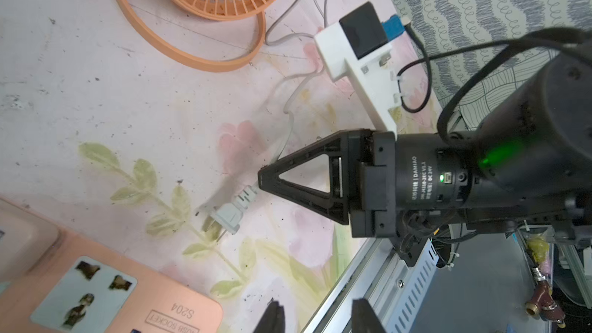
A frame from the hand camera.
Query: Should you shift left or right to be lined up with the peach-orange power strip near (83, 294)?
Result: left
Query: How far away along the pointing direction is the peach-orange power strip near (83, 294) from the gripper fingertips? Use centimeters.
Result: 3.5
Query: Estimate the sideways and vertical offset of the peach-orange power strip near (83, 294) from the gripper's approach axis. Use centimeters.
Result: left by 13.4 / down by 3.4
